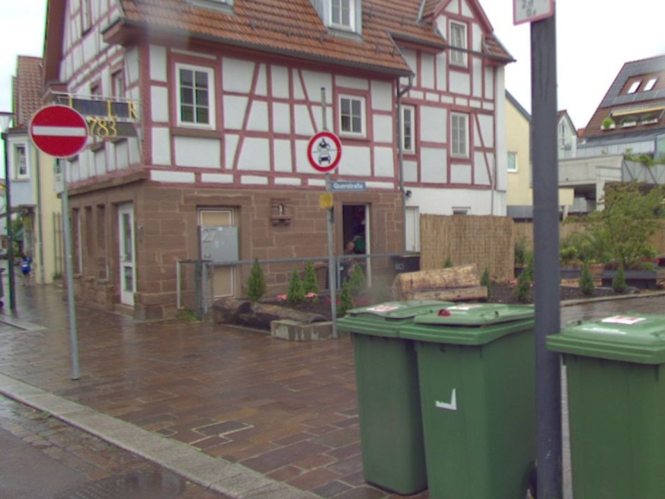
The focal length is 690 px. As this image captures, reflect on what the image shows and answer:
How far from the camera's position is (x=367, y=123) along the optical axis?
17.2 meters

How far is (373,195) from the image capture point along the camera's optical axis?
17.3 metres

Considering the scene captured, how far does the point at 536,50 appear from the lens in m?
3.20

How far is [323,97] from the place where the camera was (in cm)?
1656

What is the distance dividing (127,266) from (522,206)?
87.5ft

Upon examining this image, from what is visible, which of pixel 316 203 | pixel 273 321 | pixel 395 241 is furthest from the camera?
pixel 395 241

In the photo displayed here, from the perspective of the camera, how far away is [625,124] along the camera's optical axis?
44934 mm

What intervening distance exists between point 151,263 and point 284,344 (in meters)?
5.05

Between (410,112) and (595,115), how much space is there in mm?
34137

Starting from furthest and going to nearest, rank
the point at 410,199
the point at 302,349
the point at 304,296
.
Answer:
the point at 410,199
the point at 304,296
the point at 302,349

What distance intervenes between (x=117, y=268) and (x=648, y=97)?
41.0 meters

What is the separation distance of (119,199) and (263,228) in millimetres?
3026

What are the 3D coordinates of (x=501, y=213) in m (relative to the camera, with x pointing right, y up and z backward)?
(5.44, 1.14, -21.75)

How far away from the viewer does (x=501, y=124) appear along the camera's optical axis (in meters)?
21.5

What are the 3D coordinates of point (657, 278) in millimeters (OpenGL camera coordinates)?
(7894, -679, -15959)

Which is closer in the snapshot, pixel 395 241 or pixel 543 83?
pixel 543 83

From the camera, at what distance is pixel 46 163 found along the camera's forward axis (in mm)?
31239

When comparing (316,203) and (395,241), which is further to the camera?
(395,241)

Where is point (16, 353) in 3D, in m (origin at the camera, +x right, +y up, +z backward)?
(-4.55, -1.48, -11.10)

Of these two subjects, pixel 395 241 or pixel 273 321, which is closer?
pixel 273 321

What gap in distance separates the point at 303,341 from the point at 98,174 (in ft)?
31.2

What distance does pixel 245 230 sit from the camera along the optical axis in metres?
15.5

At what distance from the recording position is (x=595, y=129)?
156 feet
